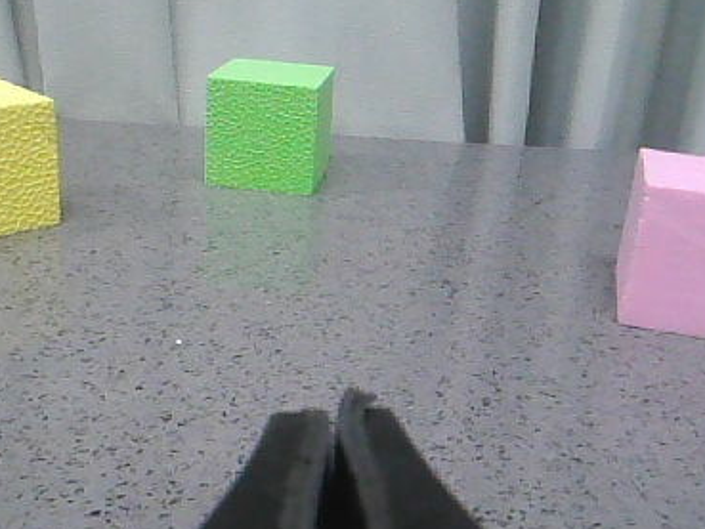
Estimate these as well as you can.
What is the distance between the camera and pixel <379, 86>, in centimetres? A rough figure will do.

64 centimetres.

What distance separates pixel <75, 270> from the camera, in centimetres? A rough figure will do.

39 centimetres.

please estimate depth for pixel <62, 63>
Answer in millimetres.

611 millimetres.

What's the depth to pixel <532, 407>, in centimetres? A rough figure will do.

32 centimetres.

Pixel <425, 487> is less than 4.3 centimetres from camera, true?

No.

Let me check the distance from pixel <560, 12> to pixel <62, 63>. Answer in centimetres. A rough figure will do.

34 centimetres.

